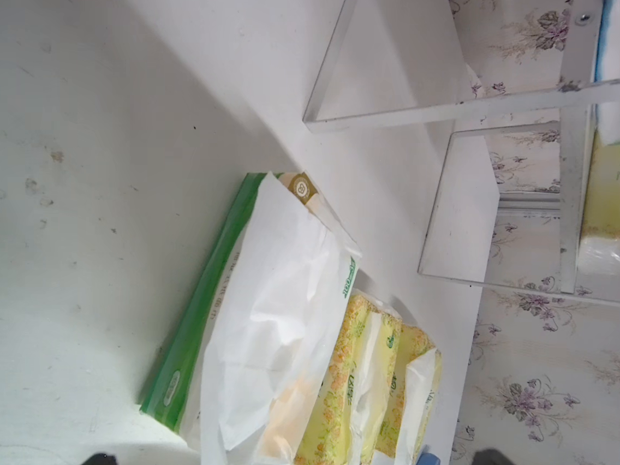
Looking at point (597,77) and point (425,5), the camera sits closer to point (597,77).
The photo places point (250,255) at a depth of 13 cm.
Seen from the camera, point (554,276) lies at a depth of 83 cm.
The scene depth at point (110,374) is 17 cm.
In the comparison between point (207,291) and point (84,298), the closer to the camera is point (84,298).
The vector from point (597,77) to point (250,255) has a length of 19 cm.
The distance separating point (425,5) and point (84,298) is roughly 44 cm.
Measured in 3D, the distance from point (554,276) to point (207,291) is 87 cm.
